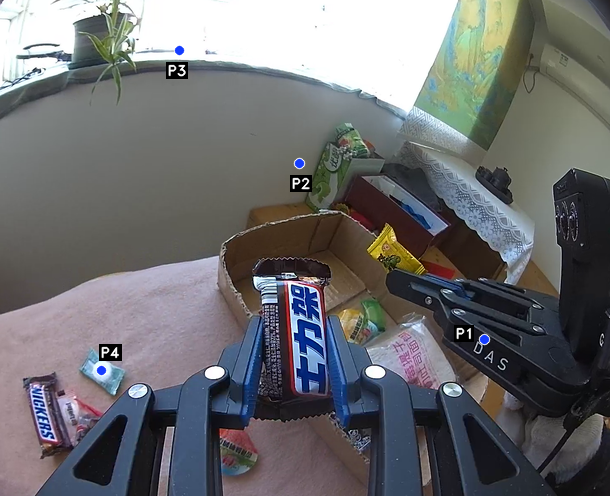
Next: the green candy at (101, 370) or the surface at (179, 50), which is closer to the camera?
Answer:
The green candy at (101, 370)
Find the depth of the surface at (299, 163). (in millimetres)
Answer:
791 millimetres
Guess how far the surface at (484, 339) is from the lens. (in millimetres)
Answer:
90 millimetres
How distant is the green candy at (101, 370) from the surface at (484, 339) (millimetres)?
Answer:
262 millimetres
